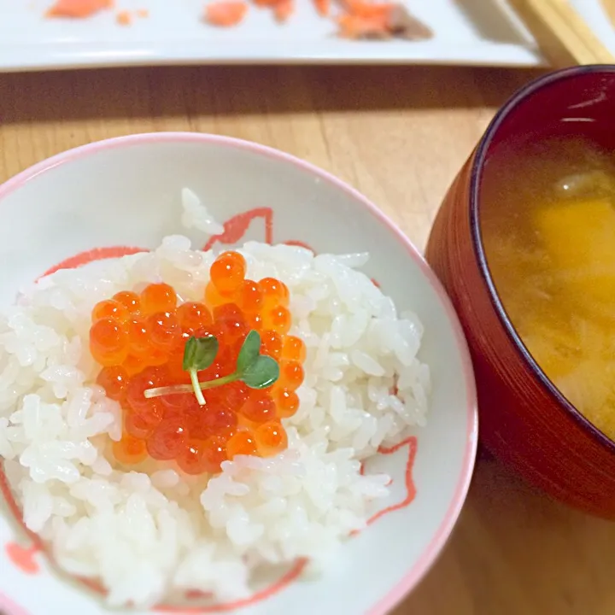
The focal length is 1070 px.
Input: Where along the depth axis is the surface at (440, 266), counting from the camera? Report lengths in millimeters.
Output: Close to 225 millimeters.
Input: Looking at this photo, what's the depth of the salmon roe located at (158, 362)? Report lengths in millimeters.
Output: Somewhere near 205 millimeters.
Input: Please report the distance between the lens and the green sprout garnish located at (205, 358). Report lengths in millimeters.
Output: Looks like 197 millimeters.
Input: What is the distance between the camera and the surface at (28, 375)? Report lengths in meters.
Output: Close to 0.205 meters.
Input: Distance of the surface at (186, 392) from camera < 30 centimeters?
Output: yes
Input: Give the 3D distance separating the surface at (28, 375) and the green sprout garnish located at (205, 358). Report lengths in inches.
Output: I get 1.4 inches.
